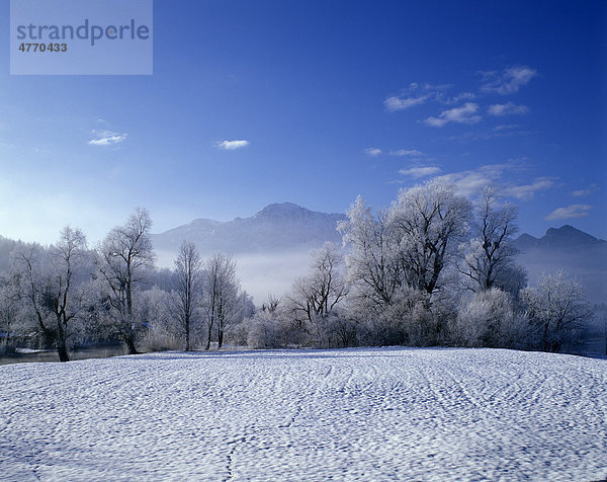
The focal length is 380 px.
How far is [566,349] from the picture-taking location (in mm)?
34781

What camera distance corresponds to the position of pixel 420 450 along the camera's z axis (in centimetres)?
680

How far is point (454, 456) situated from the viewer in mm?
6445

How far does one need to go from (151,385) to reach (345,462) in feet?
28.4

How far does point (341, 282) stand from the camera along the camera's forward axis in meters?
37.1

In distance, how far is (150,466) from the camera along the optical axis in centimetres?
618

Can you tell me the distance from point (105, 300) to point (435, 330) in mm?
27484

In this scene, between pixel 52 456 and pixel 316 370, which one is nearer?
pixel 52 456

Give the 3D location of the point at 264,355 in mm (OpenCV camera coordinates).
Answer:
(-2424, 7145, 23609)

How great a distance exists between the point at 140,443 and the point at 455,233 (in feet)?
97.6

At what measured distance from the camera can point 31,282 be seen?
2753 cm

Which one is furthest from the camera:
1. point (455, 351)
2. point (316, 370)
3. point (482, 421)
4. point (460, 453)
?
point (455, 351)

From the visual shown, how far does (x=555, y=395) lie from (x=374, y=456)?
7.12 meters

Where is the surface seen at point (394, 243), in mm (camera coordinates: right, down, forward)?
(8017, 224, 33594)

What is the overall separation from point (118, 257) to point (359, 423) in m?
28.1

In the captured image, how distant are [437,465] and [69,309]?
30.3 meters

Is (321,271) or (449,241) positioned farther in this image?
(321,271)

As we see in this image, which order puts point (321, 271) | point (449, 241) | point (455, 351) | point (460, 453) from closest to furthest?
point (460, 453) → point (455, 351) → point (449, 241) → point (321, 271)

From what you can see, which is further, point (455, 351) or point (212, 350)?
point (212, 350)

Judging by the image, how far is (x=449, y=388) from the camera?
1151cm

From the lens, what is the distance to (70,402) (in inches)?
412

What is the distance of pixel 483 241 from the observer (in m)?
34.8

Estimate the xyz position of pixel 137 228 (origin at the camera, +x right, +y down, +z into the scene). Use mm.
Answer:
(-13748, -1045, 31344)
